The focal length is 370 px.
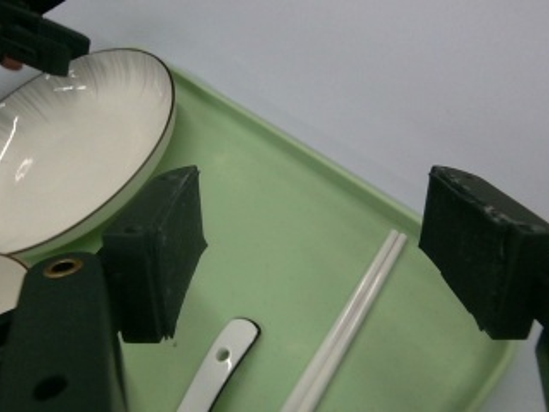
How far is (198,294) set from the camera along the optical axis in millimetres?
197

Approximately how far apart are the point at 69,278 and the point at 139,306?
0.014m

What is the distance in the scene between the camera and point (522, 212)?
0.077 metres

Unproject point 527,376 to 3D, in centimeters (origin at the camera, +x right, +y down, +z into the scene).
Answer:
(9.6, 6.5, 13.6)

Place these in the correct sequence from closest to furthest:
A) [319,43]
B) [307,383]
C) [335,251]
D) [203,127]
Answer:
1. [307,383]
2. [335,251]
3. [203,127]
4. [319,43]

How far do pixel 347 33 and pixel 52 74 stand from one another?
0.231m

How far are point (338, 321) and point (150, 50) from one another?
313 mm

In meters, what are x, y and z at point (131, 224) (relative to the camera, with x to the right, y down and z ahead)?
(-0.029, 0.004, 0.077)

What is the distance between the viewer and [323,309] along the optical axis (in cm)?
17.3

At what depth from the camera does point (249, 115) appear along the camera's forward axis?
0.250 metres

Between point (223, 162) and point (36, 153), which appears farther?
point (36, 153)

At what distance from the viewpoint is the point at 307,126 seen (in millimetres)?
245

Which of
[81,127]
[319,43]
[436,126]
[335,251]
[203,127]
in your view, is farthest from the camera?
[81,127]

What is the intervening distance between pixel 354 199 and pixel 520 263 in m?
0.128

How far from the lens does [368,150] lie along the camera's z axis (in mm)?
221

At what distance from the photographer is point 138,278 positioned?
0.246 ft

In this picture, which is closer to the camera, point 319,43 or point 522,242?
point 522,242

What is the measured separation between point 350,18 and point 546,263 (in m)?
0.280

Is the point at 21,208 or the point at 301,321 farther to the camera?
the point at 21,208

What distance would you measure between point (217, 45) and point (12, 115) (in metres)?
0.180

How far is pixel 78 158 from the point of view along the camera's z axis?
0.292m

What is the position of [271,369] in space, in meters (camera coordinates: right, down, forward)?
(-0.001, 0.073, 0.166)

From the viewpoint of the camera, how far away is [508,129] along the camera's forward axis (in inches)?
7.88
